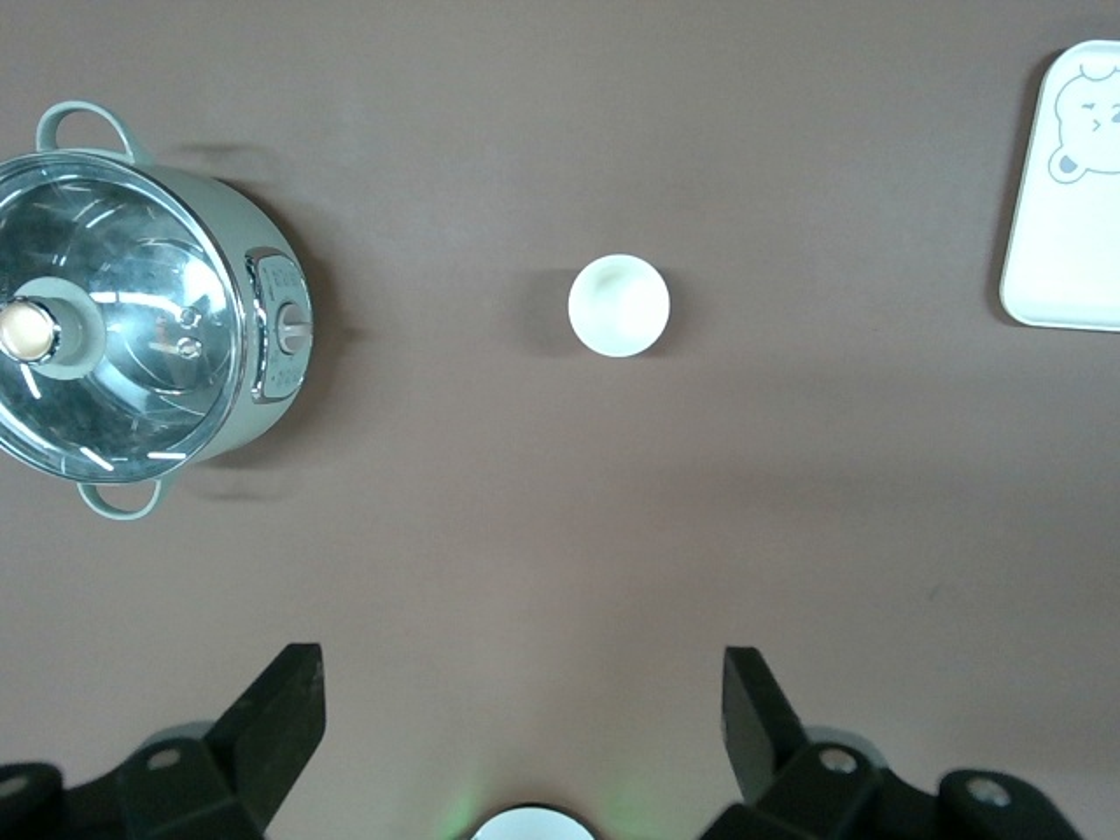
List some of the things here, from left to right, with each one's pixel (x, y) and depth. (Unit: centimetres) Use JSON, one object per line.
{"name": "white round object", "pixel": [28, 331], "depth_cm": 43.8}
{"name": "white electric cooking pot", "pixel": [154, 321], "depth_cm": 55.6}
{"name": "white round object", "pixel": [618, 305], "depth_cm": 53.6}
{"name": "white rectangular tray", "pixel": [1063, 261], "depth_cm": 56.8}

